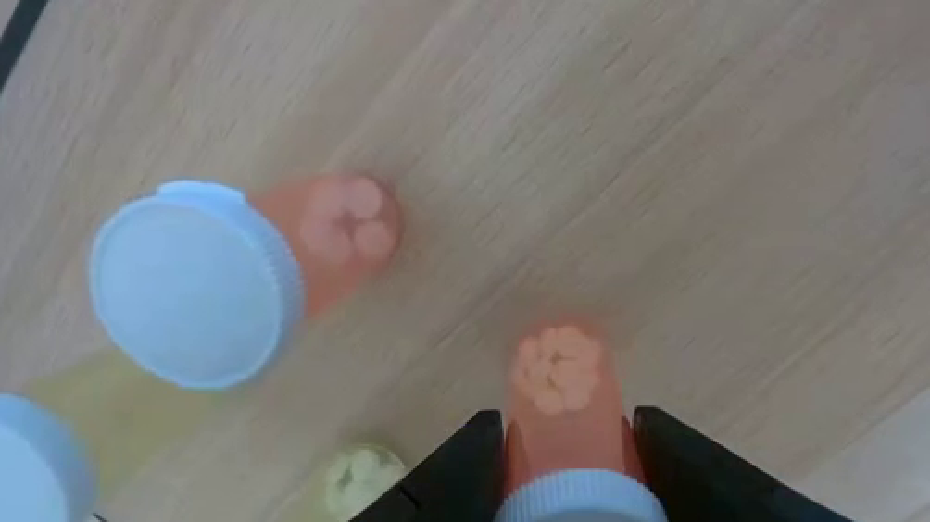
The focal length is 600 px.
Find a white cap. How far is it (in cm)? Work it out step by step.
Location: (193, 265)
Edges: (122, 209), (268, 362)
Span in the image = √((268 - 122)² + (362 - 209)²) = 211 px
True span ≈ 2.4 cm
Depth = focal length · true span / span in the image = 600 · 2.4 / 211 = 6.8 cm
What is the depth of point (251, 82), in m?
0.122
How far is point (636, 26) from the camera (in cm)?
11.2
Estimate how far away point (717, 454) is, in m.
0.084
